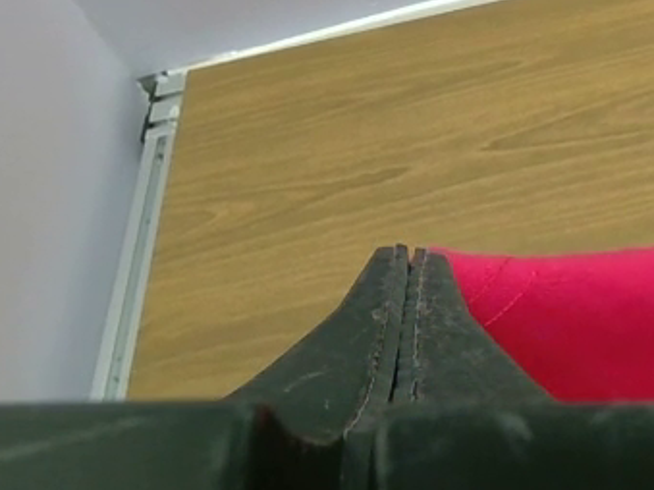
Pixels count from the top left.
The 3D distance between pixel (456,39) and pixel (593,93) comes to 12 cm.
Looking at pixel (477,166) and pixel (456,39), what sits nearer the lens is pixel (477,166).
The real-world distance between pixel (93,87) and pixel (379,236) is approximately 28 cm.
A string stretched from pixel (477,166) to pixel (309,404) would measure 41 cm.
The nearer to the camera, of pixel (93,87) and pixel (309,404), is pixel (309,404).
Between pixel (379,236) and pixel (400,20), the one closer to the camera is pixel (379,236).
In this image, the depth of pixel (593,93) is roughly 47 cm.
